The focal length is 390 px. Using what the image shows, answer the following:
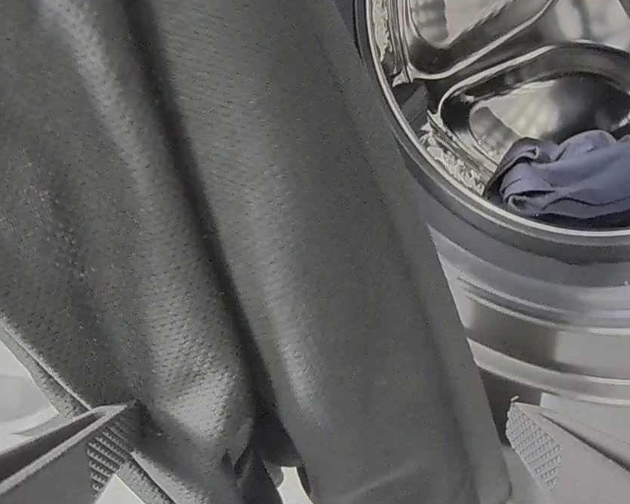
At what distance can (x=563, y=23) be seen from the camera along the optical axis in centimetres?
34.4

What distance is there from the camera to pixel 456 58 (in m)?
0.460

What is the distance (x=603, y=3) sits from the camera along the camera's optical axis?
0.303 meters

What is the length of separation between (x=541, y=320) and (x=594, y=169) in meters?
0.171

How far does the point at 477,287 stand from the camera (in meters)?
0.273

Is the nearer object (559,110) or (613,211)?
(613,211)

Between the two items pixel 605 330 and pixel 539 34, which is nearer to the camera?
pixel 605 330

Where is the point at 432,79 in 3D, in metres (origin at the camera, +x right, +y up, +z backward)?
(0.164, 0.236, -0.499)

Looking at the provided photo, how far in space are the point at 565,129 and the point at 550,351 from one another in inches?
13.15

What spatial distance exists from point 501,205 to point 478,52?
0.207 m

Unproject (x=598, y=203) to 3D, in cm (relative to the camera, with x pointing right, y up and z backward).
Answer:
(24.4, 3.7, -29.2)

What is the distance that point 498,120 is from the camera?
0.490 metres

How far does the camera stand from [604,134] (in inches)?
12.54

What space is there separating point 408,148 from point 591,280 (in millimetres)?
174

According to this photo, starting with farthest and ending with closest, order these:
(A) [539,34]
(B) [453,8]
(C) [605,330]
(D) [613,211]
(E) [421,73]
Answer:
(E) [421,73]
(B) [453,8]
(A) [539,34]
(D) [613,211]
(C) [605,330]

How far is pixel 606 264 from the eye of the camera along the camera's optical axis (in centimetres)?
23.8

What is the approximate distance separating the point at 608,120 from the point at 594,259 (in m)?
0.285

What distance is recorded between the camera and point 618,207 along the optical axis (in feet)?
0.899

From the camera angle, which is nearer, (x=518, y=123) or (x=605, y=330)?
(x=605, y=330)

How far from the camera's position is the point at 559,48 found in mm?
366

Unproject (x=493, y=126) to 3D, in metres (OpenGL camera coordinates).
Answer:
(0.249, 0.171, -0.499)

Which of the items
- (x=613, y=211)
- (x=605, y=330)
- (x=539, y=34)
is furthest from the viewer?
(x=539, y=34)

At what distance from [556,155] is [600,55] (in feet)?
0.449
